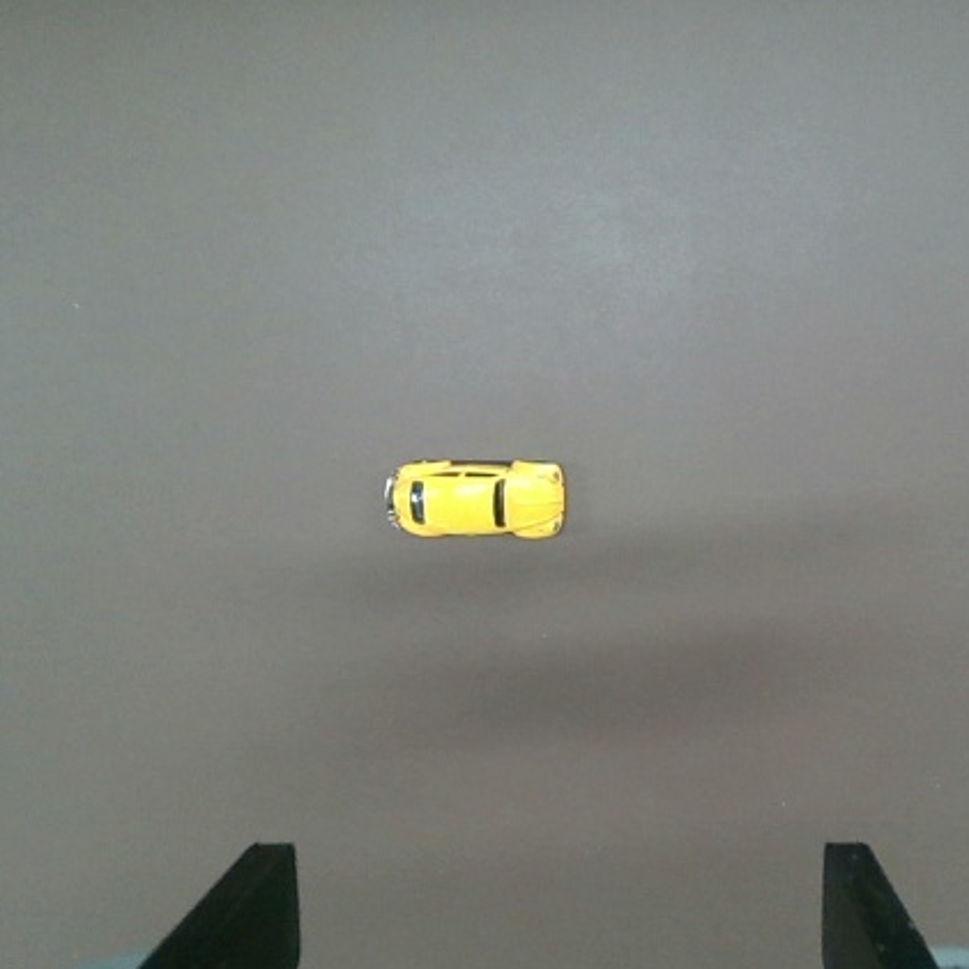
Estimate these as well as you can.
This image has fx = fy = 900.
Input: would 6 inches of forward travel leave the gripper short of the yellow beetle car
Output: yes
Input: How much up or down, in tool terms, separates the jaws' aim from the yellow beetle car? Reply in plain English.
Output: Moving 1.7 inches up aligns it.
Input: so is the yellow beetle car left of the tool tip or what
Output: yes
